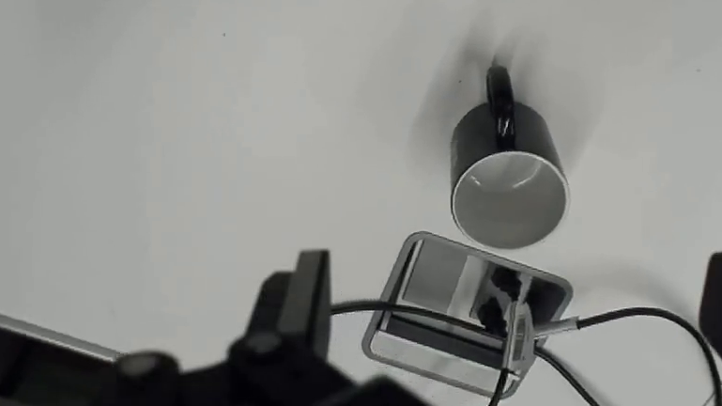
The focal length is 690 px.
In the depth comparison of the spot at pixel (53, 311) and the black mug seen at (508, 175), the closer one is the black mug seen at (508, 175).
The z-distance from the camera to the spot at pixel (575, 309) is 24.6 in.
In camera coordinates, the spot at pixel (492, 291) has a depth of 24.5 in.
